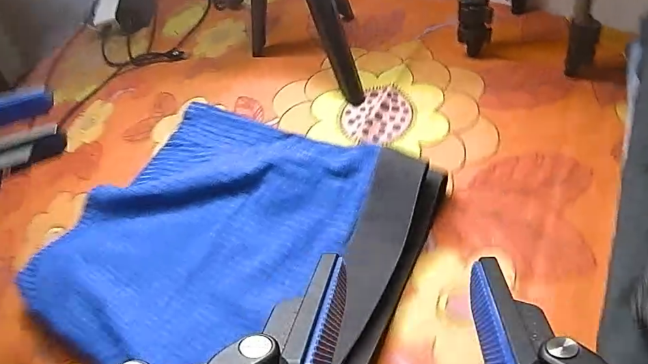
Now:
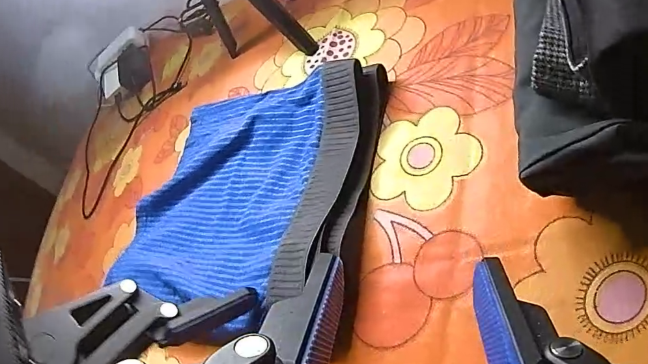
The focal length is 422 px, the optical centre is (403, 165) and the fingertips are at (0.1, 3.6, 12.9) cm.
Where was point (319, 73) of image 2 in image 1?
[372, 152]
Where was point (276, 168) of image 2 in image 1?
[282, 243]
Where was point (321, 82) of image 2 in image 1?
[371, 165]
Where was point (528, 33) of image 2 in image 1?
[642, 235]
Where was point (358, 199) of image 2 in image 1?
[380, 333]
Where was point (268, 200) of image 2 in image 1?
[263, 281]
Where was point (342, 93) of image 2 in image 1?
[396, 197]
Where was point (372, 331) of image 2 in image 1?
out of view
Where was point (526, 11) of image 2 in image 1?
[643, 208]
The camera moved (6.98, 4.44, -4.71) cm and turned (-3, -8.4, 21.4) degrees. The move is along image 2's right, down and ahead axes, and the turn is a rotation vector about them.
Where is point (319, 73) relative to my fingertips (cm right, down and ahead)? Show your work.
Same point in image 1: (372, 152)
Lens distortion: small
With the camera's turn undone = (372, 152) rotated by (3, 8.4, -21.4) degrees = (426, 131)
Disparity in x = 426 - 319 = 107 px
Pixels from centre = 426 - 403 = 23 px
Depth = (focal length · move right - pixels from centre · move ahead) / disparity = (422 · 6.98 - 23 · (-4.71)) / 107 = (2945.56 - (-108.33)) / 107 = 3053.89 / 107 = 28.5 cm
Right of the camera ≈ -5.9 cm
Down from the camera ≈ -6.4 cm
From the fingertips = (right, down, depth) - fingertips = (-5.9, -6.4, 28.5) - (0.1, 3.6, 12.9) = (-6.0, -10.0, 15.6) cm
If I closed now, would that point be between the fingertips? no
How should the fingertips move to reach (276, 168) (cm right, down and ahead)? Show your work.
Same point in image 1: (282, 243)
Lens distortion: small
With the camera's turn undone = (282, 243) rotated by (3, 8.4, -21.4) degrees = (377, 245)
Disparity in x = 377 - 276 = 101 px
Pixels from centre = 377 - 403 = -26 px
Depth = (focal length · move right - pixels from centre · move ahead) / disparity = (422 · 6.98 - (-26) · (-4.71)) / 101 = (2945.56 - 122.46) / 101 = 2823.1 / 101 = 28.0 cm
Right of the camera ≈ -8.7 cm
Down from the camera ≈ 0.2 cm
From the fingertips = (right, down, depth) - fingertips = (-8.7, 0.2, 28.0) - (0.1, 3.6, 12.9) = (-8.8, -3.4, 15.1) cm
If I closed now, would that point be between the fingertips? no
